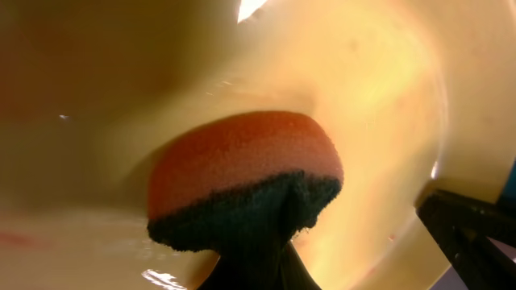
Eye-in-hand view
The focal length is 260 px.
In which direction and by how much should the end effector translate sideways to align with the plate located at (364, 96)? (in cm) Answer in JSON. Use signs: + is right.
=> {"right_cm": 3.6}
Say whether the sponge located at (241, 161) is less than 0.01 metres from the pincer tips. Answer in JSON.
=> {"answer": false}
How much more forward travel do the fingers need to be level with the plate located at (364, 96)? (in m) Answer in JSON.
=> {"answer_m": 0.014}
